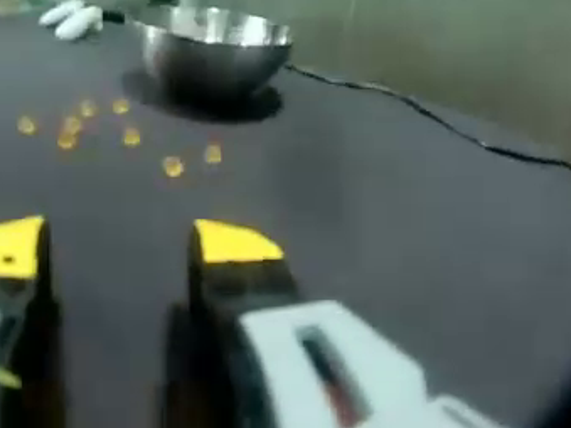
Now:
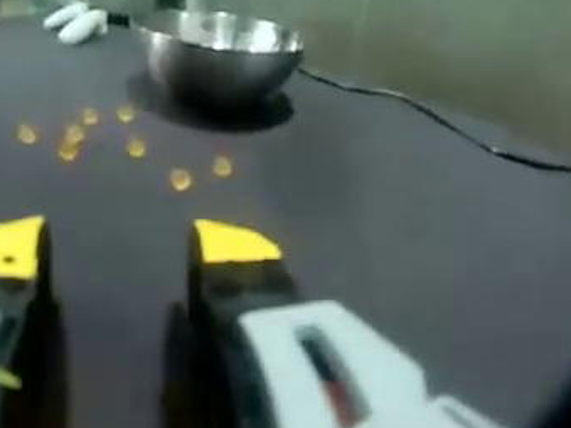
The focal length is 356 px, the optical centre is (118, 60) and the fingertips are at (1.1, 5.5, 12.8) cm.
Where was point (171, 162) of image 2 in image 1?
[165, 151]
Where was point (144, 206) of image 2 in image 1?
[141, 198]
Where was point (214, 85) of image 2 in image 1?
[207, 77]
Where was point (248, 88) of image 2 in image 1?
[238, 81]
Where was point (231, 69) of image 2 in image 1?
[222, 62]
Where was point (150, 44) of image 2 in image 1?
[145, 39]
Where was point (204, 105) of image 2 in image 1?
[197, 97]
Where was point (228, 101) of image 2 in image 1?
[219, 93]
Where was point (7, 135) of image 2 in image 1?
[8, 127]
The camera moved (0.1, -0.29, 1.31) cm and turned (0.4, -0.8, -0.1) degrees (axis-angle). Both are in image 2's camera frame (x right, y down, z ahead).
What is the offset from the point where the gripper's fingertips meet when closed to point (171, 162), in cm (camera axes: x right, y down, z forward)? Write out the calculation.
Same point in image 1: (165, 151)
Lens distortion: small
Without the rotation = (165, 151) rotated by (-0.4, 0.8, 0.1) degrees = (170, 154)
Shift in y = 154 − 162 = -8 px, too small to triangulate
Estimated depth ≈ 28.3 cm
Right of the camera ≈ 4.4 cm
Down from the camera ≈ 8.5 cm
Offset = (right, down, depth) − fingertips = (4.4, 8.5, 28.3) − (1.1, 5.5, 12.8) = (3.3, 3.0, 15.5) cm
If I closed now, would that point be between the fingertips? no
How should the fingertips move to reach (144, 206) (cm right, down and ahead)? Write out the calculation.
Same point in image 1: (141, 198)
Lens distortion: too large to triangulate
Estimated depth ≈ 22.9 cm
Right of the camera ≈ 1.7 cm
Down from the camera ≈ 10.0 cm
Offset = (right, down, depth) − fingertips = (1.7, 10.0, 22.9) − (1.1, 5.5, 12.8) = (0.6, 4.5, 10.1) cm
If I closed now, would that point be between the fingertips? no
